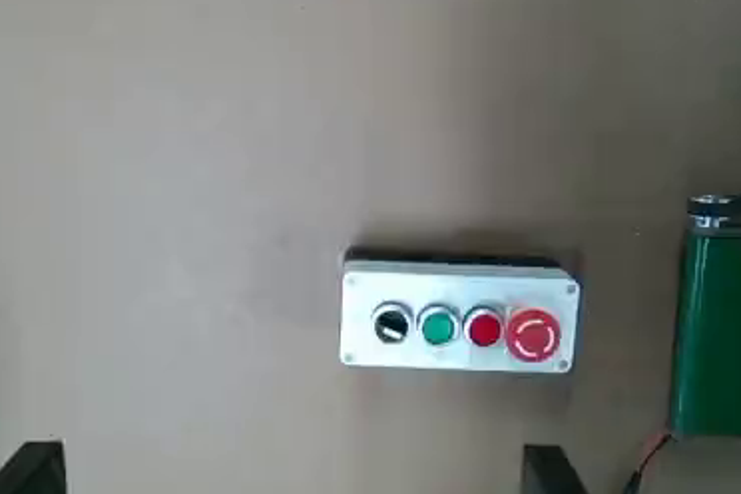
The fingertips would draw even with the control box at pixel (459,315) after a forward move of 16 in.
To line the gripper up with the control box at pixel (459,315), it needs to move 3 in to the right.
